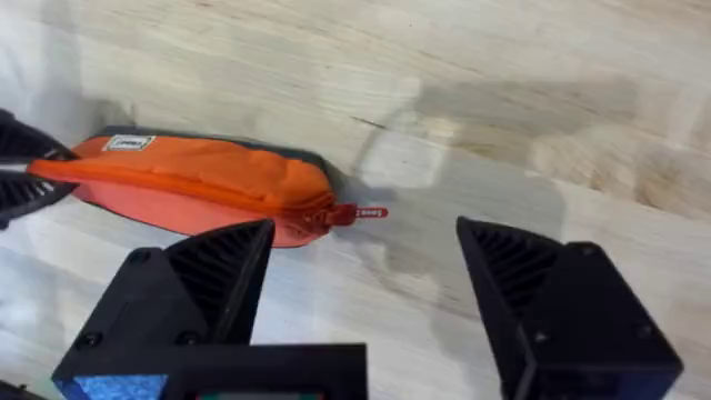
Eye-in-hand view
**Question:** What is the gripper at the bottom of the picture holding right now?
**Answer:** Nothing; its jaws are open and empty.

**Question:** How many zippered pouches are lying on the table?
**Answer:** There is one zippered pouch on the table.

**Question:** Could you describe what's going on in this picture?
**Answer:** An orange and coral zippered pouch with dark edging lies on a pale wooden surface. A black gripper with open, ribbed fingers reaches in from the bottom, and another dark ribbed gripper at the left edge is at the end of the pouch. Soft shadows fall across the wood.

**Question:** How much distance separates the camera from pixel (358, 239)? [cm] Round it. Write numbers in words.
**Answer:** thirty-six centimetres

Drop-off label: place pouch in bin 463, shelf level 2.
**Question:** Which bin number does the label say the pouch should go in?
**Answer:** The pouch should go in bin 463.

